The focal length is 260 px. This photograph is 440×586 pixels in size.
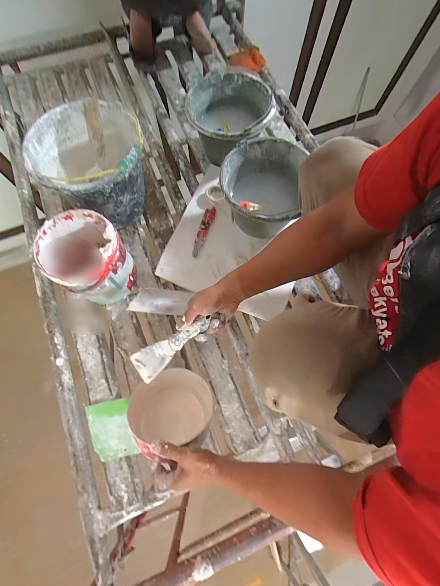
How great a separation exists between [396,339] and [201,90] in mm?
821

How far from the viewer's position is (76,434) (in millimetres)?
609

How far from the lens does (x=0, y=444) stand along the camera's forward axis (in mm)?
1933

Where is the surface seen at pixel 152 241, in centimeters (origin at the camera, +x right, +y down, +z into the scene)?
(-20.7, -15.8, 79.0)

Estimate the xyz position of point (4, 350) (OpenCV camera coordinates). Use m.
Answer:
(-1.791, 0.478, 2.142)

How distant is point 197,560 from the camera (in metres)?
0.541

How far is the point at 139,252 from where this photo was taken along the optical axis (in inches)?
29.59

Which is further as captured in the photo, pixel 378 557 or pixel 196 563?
pixel 196 563

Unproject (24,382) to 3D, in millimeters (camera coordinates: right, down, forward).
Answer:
(-1635, 748, 2151)

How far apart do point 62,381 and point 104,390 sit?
109mm

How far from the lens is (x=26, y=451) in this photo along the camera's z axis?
2.028 metres

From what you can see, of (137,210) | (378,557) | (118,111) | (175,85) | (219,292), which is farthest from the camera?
(175,85)

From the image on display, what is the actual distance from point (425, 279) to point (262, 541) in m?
0.642

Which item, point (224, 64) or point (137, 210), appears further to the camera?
point (224, 64)

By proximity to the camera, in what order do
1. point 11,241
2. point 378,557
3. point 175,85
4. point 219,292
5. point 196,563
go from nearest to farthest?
point 378,557 → point 219,292 → point 196,563 → point 175,85 → point 11,241

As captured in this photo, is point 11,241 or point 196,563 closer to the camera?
point 196,563

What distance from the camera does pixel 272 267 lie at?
0.460 metres

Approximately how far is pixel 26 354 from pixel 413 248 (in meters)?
2.761

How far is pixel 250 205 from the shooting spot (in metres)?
0.682

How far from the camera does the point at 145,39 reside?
829 millimetres

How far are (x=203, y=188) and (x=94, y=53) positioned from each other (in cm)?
71.1

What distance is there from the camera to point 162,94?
3.060 ft

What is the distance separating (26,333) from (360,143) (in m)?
2.710
